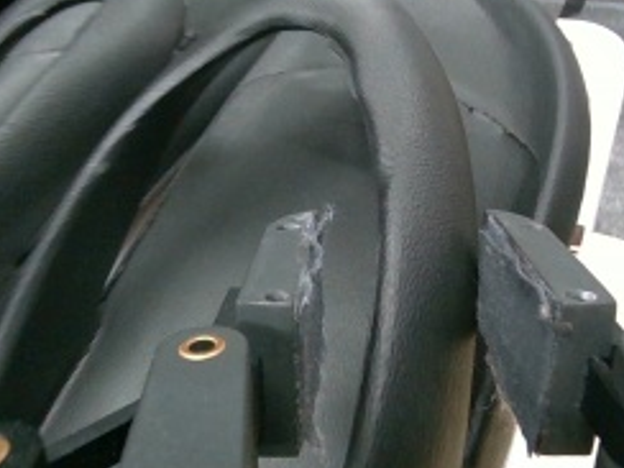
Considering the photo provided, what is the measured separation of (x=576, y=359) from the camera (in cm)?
7.0

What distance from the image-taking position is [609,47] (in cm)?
17.9

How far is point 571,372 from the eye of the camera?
0.231 ft

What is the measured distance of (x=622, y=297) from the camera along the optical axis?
0.299 metres

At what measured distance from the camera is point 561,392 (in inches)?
2.81

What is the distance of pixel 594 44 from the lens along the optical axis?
0.182m
